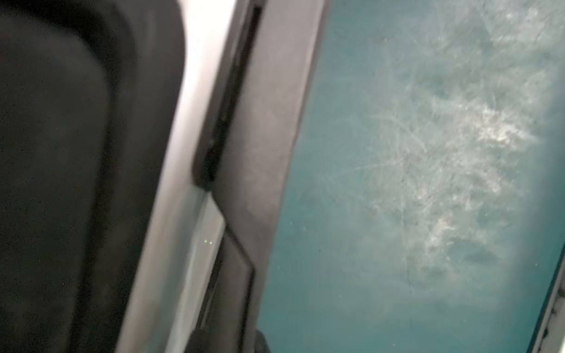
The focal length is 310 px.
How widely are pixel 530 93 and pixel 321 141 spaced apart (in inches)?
4.83

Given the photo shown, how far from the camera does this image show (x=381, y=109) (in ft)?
0.742

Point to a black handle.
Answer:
(266, 97)

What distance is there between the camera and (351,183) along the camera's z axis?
0.769 ft

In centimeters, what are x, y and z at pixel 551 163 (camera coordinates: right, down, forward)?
(15.8, -0.8, 21.9)

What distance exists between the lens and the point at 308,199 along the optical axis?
239 millimetres

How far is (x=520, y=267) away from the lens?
22.9cm

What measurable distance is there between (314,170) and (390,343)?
0.131 metres

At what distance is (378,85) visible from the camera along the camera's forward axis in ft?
0.737

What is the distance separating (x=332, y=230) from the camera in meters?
0.240

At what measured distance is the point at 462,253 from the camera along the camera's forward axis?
0.232 meters

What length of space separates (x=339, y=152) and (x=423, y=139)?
0.173 ft

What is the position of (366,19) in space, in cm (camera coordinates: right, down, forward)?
(5.3, -9.8, 22.0)

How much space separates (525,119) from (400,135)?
0.068m

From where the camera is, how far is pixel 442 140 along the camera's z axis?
22.4cm
